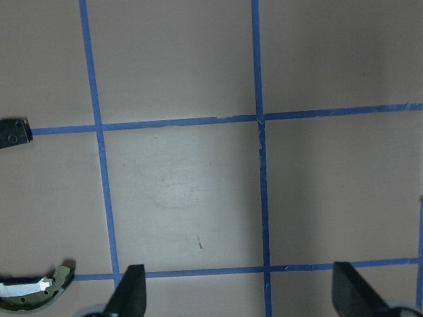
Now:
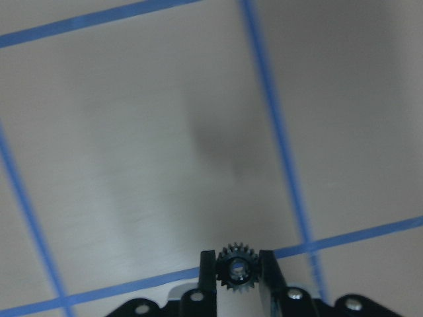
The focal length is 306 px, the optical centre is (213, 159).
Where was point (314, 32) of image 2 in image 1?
out of view
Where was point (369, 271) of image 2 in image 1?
[245, 154]
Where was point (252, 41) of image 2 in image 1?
out of view
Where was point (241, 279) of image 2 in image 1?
on the gripper
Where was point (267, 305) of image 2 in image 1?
on the gripper
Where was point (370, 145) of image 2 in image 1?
[251, 70]
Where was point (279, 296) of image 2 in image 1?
on the gripper
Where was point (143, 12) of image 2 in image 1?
out of view
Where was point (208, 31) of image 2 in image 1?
out of view
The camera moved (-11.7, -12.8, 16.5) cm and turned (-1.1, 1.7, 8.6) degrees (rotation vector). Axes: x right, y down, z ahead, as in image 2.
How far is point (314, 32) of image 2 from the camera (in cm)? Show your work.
In image 1: out of view, so can't triangulate
Depth by eye: about 25.0 cm
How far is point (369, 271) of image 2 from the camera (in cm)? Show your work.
In image 1: (245, 154)
Lens distortion: small
With the camera's turn undone = (245, 154) rotated by (1.1, -1.7, -8.6) degrees = (234, 144)
Shift in x = 234 - 369 = -135 px
Pixels from centre = 234 - 213 = 21 px
Depth = (focal length * move right - pixels from centre * move ahead) / shift = (306 * (-11.7) - 21 * 16.5) / (-135) = (-3580.2 - 346.5) / (-135) = -3926.7 / (-135) = 29.1 cm
